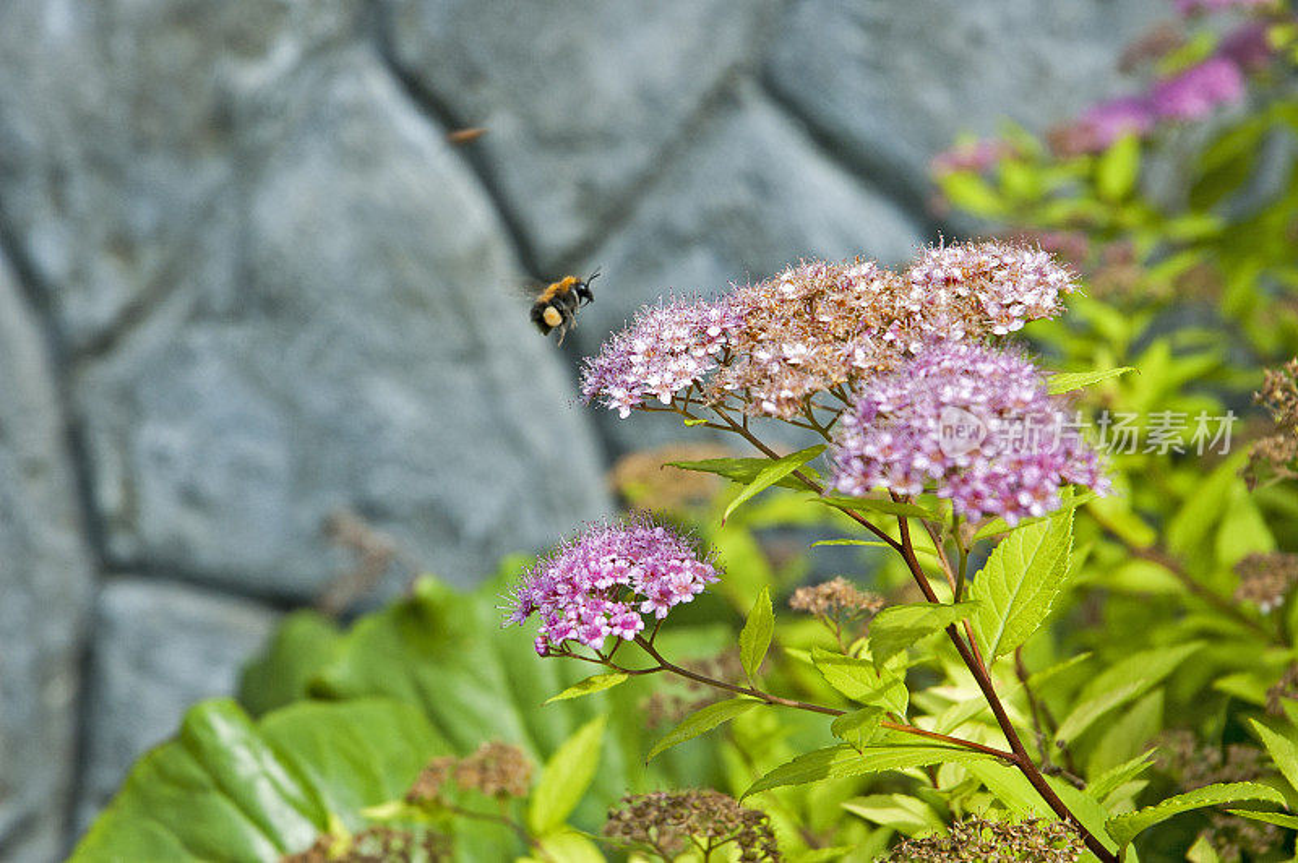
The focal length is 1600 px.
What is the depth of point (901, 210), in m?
0.784
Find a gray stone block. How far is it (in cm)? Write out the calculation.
Pixel: (339, 365)
Edges: (232, 584), (451, 146)
Size in the image = √((451 - 232)² + (584 - 146)²) = 490 px
Real size ≈ 23.8 cm
Distance = focal length × real size / size in the image = 1600 × 23.8 / 490 = 77.7 cm
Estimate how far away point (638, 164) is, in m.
0.773
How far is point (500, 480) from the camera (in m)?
0.800
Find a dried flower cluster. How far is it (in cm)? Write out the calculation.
Pixel: (821, 330)
Edges: (583, 383), (1070, 271)
Size in the image = √((1070 - 583)² + (383 - 271)²) = 500 px
Real size ≈ 9.9 cm
Distance = focal length × real size / size in the image = 1600 × 9.9 / 500 = 31.7 cm
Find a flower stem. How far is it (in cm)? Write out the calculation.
Pixel: (812, 708)
Edges: (620, 669), (1013, 759)
Size in the image = √((1013 - 620)² + (759 - 669)²) = 403 px
Real size ≈ 7.9 cm
Distance = focal length × real size / size in the image = 1600 × 7.9 / 403 = 31.4 cm
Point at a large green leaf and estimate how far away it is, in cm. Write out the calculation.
Pixel: (498, 688)
Edges: (279, 639), (713, 751)
Size in the image = √((713 - 279)² + (751 - 639)²) = 448 px
Real size ≈ 15.3 cm
Distance = focal length × real size / size in the image = 1600 × 15.3 / 448 = 54.6 cm
